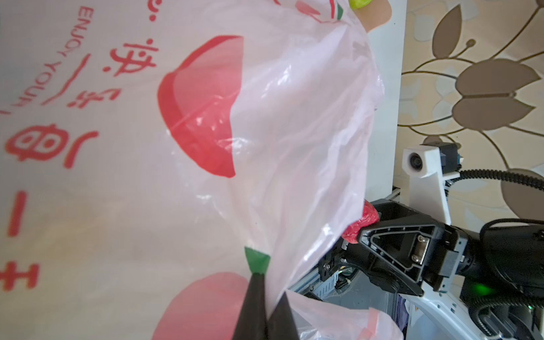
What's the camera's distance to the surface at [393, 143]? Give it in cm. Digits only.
67.1
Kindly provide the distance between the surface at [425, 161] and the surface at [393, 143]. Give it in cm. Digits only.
47.5
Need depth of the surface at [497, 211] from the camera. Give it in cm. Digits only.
57.2
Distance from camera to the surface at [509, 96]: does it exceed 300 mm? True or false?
True.
